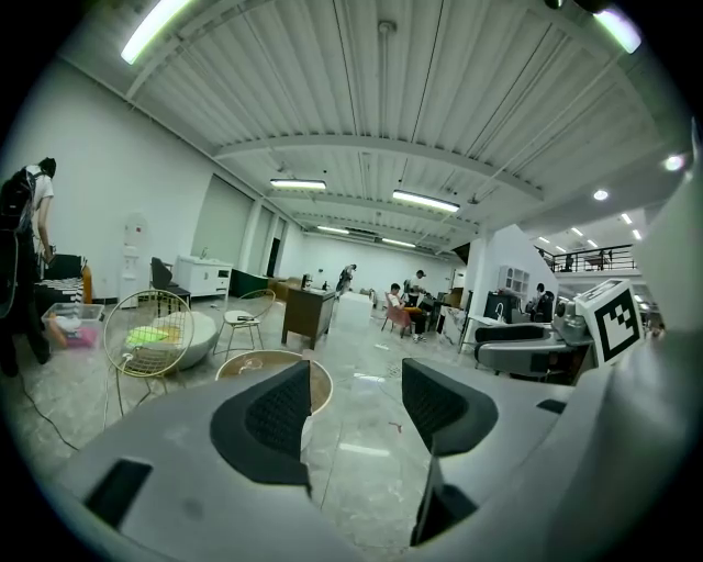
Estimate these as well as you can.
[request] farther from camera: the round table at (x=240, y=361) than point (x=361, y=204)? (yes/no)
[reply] no
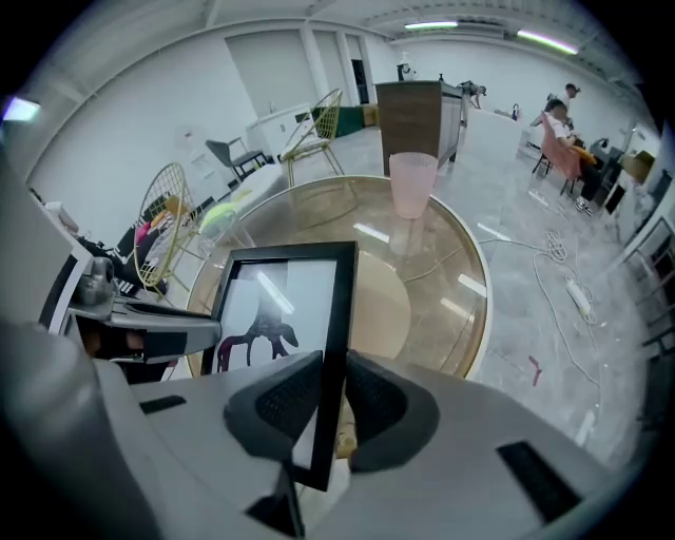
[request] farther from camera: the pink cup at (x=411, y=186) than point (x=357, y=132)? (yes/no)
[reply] no
